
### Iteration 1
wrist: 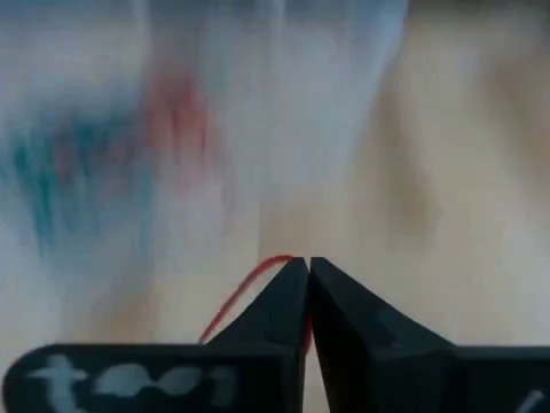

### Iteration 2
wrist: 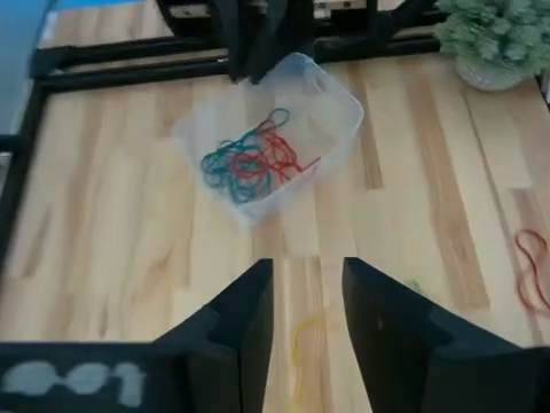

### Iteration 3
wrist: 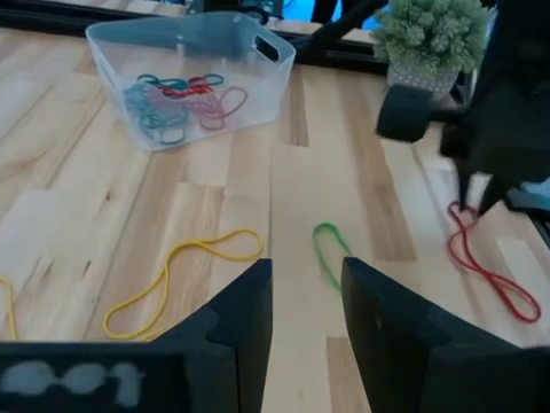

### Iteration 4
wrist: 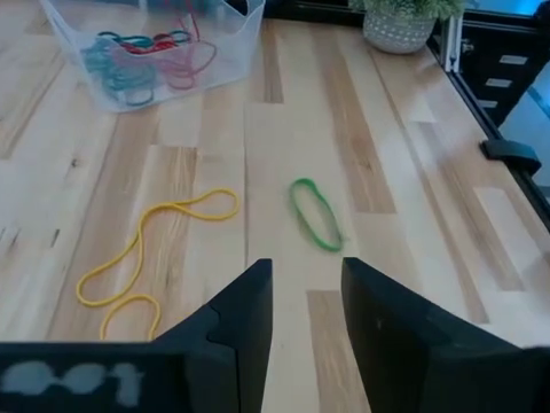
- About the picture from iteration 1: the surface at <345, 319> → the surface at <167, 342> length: 3.9 in
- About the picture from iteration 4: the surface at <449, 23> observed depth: 19.5 in
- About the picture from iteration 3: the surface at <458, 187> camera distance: 12.9 in
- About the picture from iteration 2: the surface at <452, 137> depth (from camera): 18.9 in
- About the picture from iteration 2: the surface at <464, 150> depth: 18.5 in
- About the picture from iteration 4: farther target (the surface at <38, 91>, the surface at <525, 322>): the surface at <38, 91>
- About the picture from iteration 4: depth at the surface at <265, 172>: 13.3 in
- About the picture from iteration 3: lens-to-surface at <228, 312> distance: 2.8 in
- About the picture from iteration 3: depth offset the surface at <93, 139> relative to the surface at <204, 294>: 4.3 in
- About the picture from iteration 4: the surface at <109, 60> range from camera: 12.9 in
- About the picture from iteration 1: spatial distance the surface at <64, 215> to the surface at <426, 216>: 6.8 in
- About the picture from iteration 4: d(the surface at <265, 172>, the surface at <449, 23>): 14.2 in
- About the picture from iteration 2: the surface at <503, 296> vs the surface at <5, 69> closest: the surface at <503, 296>
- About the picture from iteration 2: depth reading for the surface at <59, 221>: 19.3 in
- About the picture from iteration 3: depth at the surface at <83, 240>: 11.7 in
